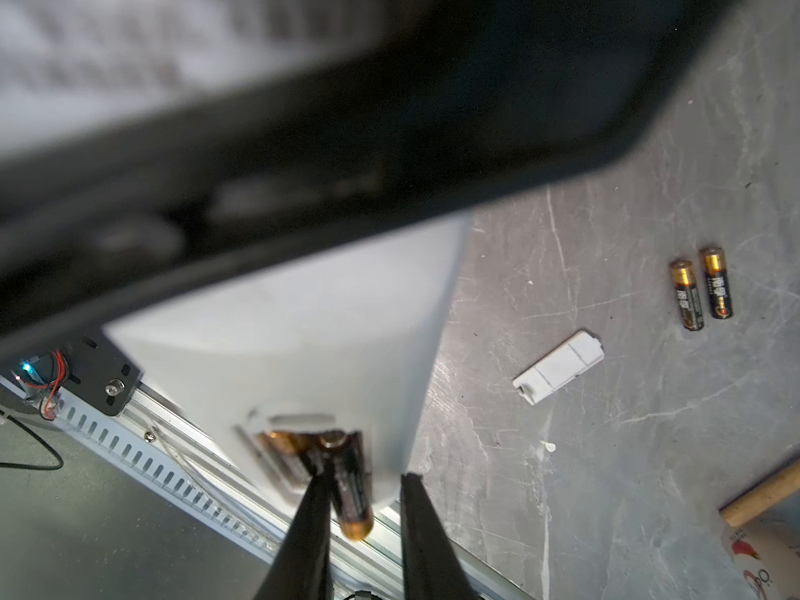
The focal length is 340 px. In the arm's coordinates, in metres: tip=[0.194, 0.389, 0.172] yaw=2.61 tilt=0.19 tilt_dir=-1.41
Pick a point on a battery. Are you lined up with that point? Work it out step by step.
Battery: pixel (684, 278)
Where the gripper would land: (367, 492)
Gap right in the picture ≈ 0.178 m
Gap up in the picture ≈ 0.021 m
Picture right, in the arm's axes = (cos(yaw), sin(yaw)) = (cos(2.61), sin(2.61)) = (-0.862, 0.507)
Picture up, in the arm's axes = (-sin(yaw), cos(yaw)) = (-0.507, -0.862)
Move = gap right × picture right + gap up × picture up = 0.178 × (-0.862, 0.507) + 0.021 × (-0.507, -0.862) = (-0.164, 0.072) m
Goal = tip + move = (0.194, 0.389) + (-0.164, 0.072) = (0.030, 0.461) m
Length of the move = √((-0.164)² + 0.072²) = 0.179 m
Lined up (within 0.02 m)? 0.179 ≥ 0.02, so no
